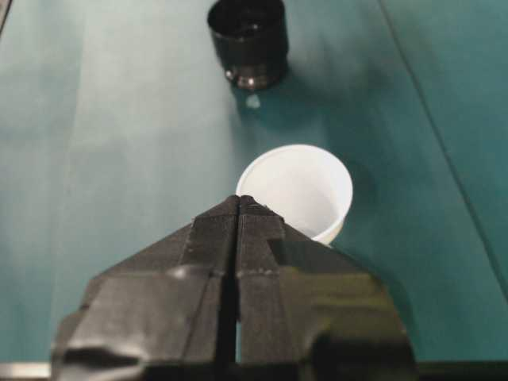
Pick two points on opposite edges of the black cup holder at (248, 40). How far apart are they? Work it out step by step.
Actual size ≈ 7.1 cm
Edge pixels: (214, 45), (288, 45)
Apparent size = 288 - 214 = 74 px
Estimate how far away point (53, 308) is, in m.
0.393
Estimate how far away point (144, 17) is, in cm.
59.8
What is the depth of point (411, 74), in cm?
47.5
